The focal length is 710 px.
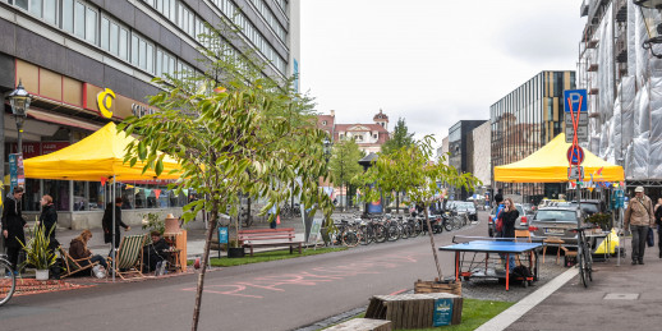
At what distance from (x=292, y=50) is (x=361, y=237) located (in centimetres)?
5159

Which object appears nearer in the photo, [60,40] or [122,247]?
[122,247]

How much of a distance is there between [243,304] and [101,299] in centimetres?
244

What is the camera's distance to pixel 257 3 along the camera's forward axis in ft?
198

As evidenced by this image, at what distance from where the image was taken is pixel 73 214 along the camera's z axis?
32.4 metres

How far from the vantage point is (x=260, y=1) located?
61.7 meters

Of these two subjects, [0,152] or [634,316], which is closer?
[634,316]

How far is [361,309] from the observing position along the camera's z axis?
10.8 meters

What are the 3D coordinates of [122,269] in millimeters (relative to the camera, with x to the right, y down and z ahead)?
(-4543, 2249, 15289)

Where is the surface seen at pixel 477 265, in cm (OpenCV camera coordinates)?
(362, 247, 1775)

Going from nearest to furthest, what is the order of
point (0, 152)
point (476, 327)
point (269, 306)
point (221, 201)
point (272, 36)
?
point (221, 201) → point (476, 327) → point (269, 306) → point (0, 152) → point (272, 36)

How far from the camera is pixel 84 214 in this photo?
3317 cm

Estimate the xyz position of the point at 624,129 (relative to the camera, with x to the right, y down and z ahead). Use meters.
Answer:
(18.22, -2.20, 45.24)

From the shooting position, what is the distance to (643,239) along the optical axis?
58.8ft

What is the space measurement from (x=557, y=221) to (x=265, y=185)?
55.0ft

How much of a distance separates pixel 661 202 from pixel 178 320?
14.6m

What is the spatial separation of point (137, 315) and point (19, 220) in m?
5.90

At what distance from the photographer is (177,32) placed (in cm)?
3889

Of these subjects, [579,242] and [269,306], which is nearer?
[269,306]

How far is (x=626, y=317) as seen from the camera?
9564 mm

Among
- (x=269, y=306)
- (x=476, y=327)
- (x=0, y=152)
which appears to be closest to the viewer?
(x=476, y=327)

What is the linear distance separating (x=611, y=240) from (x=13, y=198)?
48.6 feet

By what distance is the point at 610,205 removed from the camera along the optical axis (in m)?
49.8
